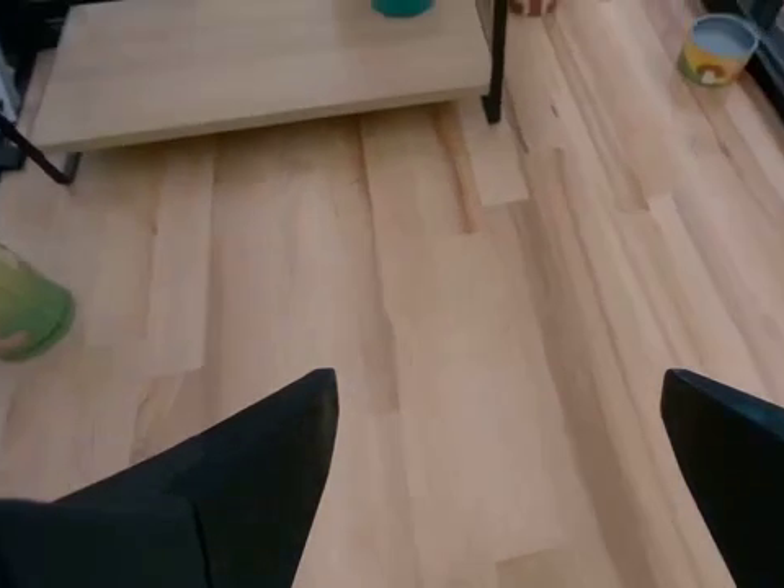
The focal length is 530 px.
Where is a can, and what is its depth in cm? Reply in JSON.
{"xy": [721, 41], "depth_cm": 50.3}
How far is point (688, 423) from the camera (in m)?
0.10
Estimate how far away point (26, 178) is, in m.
0.48
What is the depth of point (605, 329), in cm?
39.8
